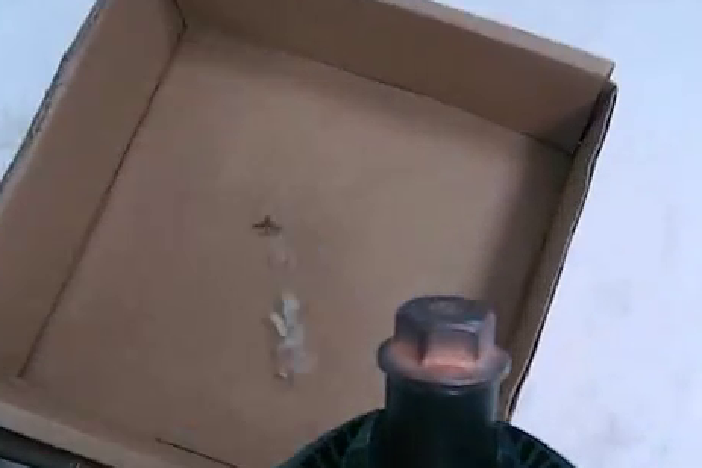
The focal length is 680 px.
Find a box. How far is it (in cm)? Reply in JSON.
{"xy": [414, 138], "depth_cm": 23.6}
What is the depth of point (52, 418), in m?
0.180
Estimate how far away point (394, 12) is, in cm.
20.4
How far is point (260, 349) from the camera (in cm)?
21.9
